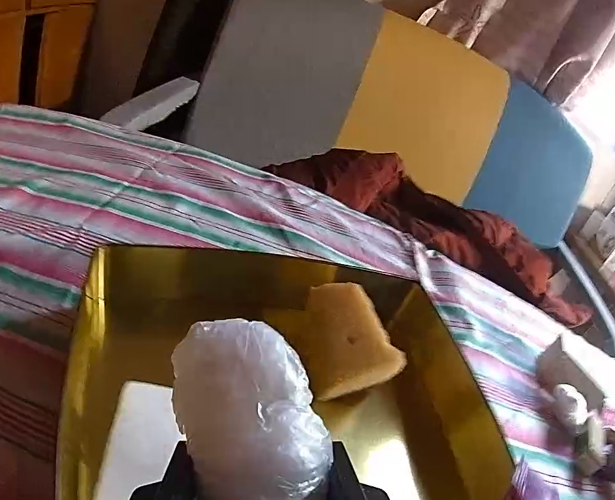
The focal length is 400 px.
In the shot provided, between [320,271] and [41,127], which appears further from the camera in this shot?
[41,127]

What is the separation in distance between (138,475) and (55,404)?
8.1 cm

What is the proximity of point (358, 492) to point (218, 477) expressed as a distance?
35mm

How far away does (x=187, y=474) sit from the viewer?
88mm

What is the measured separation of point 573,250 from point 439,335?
1.300m

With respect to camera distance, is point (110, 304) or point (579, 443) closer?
point (110, 304)

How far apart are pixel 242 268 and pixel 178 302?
5.7 centimetres

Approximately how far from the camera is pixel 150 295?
29.1cm

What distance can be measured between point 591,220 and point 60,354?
1750 mm

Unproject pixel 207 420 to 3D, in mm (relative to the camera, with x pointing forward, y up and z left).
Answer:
(93, -43, 25)

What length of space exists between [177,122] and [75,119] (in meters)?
0.500

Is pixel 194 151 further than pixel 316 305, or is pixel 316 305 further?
pixel 194 151

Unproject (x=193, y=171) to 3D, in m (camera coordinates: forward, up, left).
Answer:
(0.498, 0.105, 0.142)

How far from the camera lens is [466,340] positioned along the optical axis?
1.370ft

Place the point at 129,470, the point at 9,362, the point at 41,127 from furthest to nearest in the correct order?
the point at 41,127, the point at 9,362, the point at 129,470

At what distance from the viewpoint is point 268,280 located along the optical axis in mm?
318

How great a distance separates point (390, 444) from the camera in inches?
10.49

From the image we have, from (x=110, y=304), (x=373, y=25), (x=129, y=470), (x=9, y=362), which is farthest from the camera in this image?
(x=373, y=25)

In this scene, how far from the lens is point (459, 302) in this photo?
475 mm

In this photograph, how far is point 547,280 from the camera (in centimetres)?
72.5

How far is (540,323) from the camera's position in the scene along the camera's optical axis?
557 mm

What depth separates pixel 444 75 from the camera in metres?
0.961

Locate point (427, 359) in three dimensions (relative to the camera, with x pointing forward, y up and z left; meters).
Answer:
(0.329, -0.090, -0.105)
